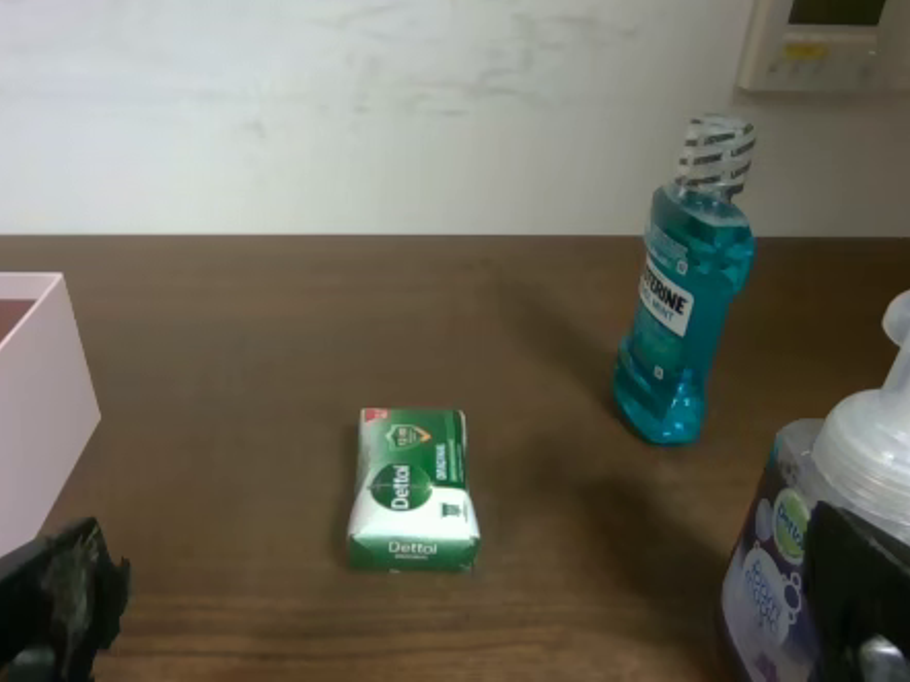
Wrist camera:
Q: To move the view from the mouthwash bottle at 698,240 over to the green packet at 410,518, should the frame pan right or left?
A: Left
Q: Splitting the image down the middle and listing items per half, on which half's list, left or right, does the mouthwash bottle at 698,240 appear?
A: Right
